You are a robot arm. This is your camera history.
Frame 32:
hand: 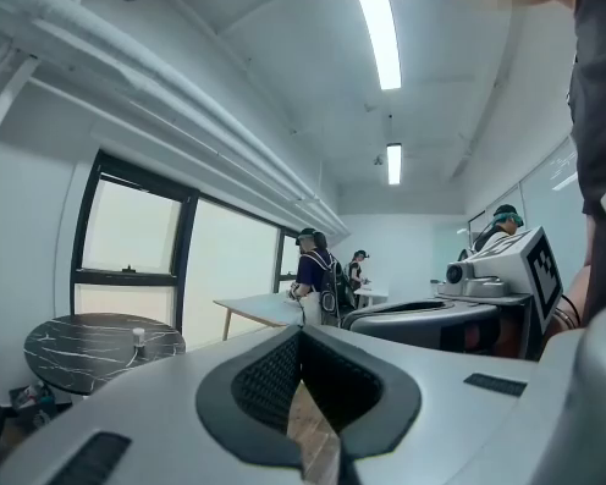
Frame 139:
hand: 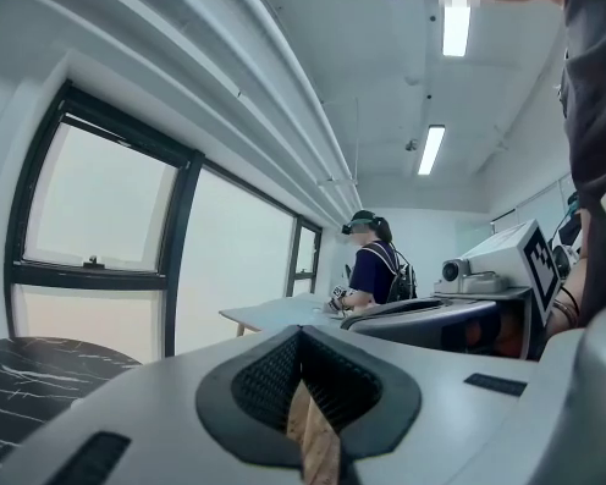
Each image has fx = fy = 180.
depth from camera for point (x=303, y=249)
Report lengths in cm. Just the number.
292
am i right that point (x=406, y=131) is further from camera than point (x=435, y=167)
nope
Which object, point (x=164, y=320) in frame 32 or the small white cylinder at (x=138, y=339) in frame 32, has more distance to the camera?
point (x=164, y=320) in frame 32
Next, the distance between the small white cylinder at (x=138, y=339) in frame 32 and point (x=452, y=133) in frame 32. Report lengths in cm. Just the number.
424
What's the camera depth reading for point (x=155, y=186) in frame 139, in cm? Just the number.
93
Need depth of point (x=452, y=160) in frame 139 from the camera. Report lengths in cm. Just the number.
290
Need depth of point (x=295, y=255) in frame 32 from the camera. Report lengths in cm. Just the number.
364
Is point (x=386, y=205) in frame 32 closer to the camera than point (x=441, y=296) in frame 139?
nope
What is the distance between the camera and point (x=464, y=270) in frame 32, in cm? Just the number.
13
